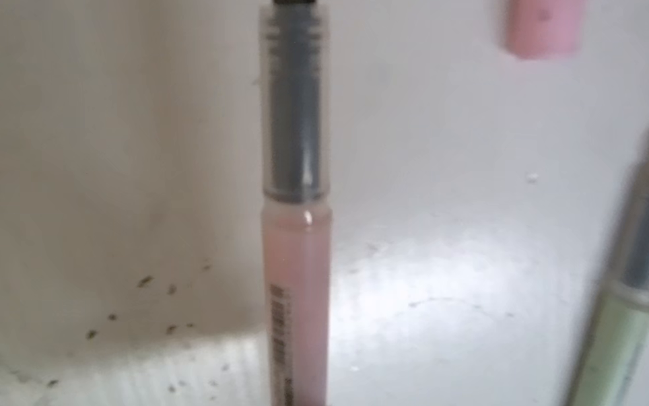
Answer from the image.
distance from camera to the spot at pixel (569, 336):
13.9cm
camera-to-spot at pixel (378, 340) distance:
12.6cm
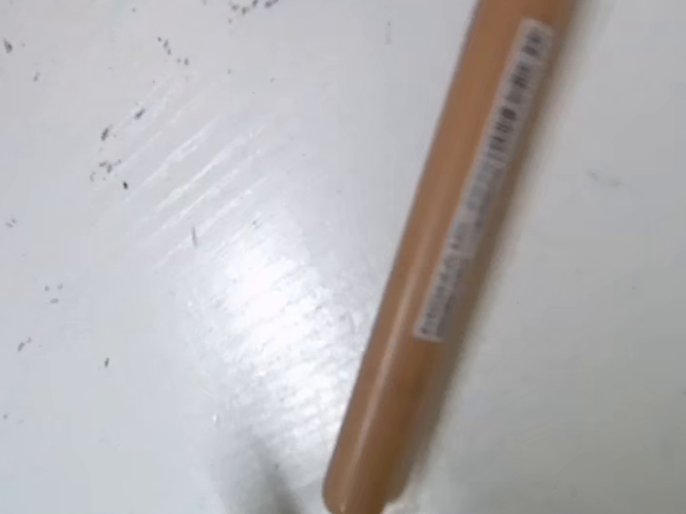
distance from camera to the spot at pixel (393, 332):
9.8cm
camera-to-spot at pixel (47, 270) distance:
13.2cm
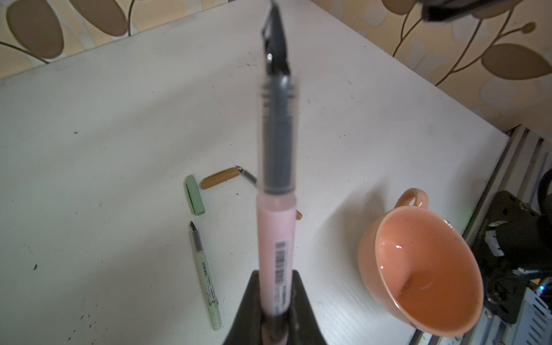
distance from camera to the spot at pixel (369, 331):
23.7cm
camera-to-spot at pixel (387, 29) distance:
52.9cm
